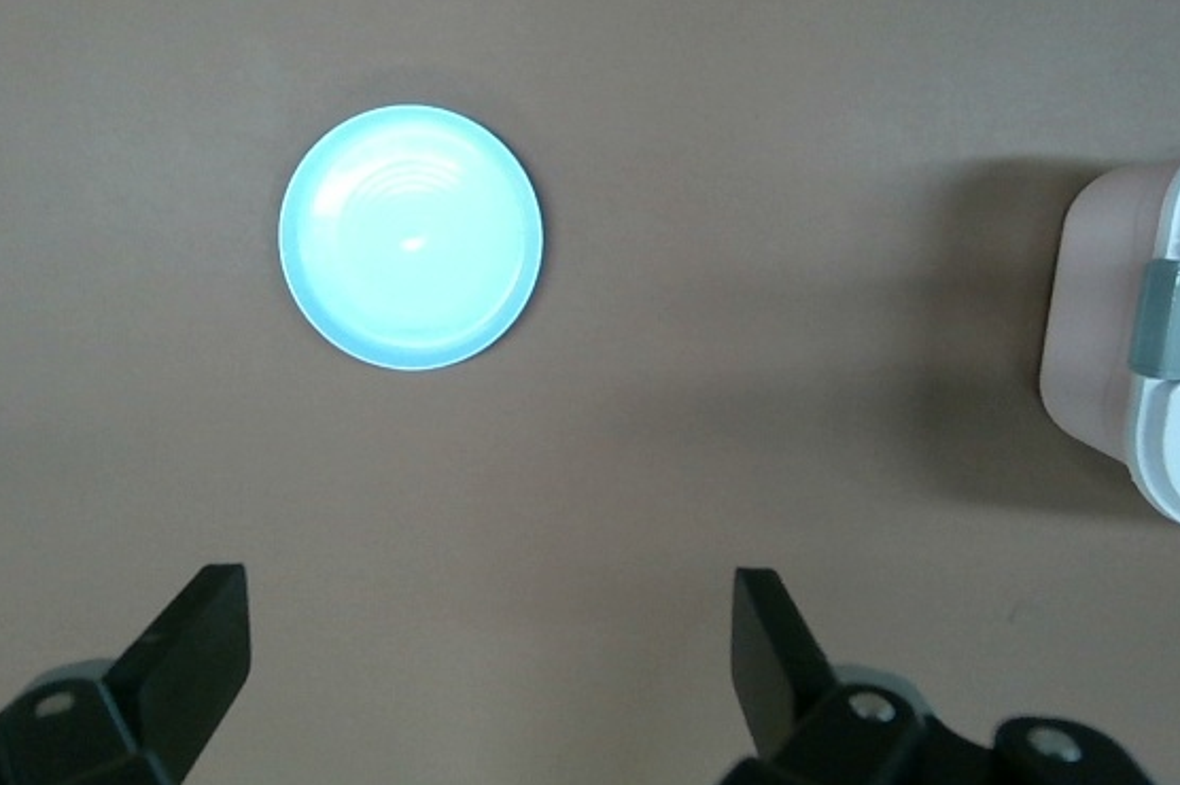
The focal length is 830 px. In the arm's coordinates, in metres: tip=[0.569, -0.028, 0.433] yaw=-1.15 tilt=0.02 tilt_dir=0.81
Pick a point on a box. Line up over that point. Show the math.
Box: pixel (1155, 340)
Going straight down, the gripper lands at: (534, 350)
Gap right in the picture ≈ 0.339 m
Gap up in the picture ≈ 0.018 m
Picture right, in the arm's axes = (cos(yaw), sin(yaw)) = (cos(-1.15), sin(-1.15)) = (0.408, -0.913)
Picture up, in the arm's axes = (-sin(yaw), cos(yaw)) = (0.913, 0.408)
Move = gap right * picture right + gap up * picture up = 0.339 * (0.408, -0.913) + 0.018 * (0.913, 0.408) = (0.155, -0.302) m
Target = tip + move = (0.569, -0.028) + (0.155, -0.302) = (0.724, -0.330) m
Length of the move = sqrt(0.155^2 + (-0.302)^2) = 0.339 m
Lined up before the move (within 0.02 m)? 0.339 >= 0.02, so no
